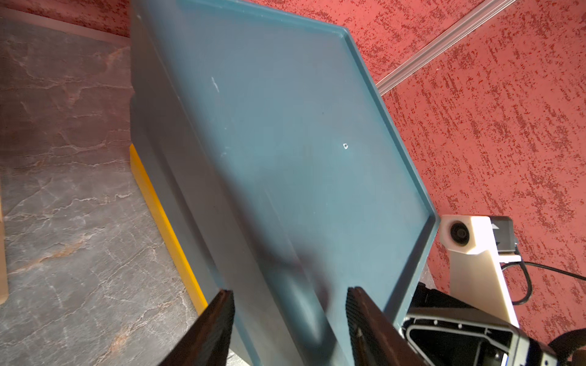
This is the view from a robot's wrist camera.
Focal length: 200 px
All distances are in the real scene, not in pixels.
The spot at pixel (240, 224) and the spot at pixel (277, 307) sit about 1.5 inches from each other.
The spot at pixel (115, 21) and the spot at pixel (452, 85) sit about 30.7 inches from each other.
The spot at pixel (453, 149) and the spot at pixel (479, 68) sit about 8.0 inches from each other.
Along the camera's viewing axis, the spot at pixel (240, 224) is 3.5 inches out.
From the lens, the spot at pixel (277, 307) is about 3.4 inches away.
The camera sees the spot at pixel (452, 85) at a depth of 23.3 inches.
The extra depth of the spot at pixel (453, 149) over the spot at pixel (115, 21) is 12.3 inches.
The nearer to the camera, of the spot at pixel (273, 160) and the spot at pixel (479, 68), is the spot at pixel (273, 160).
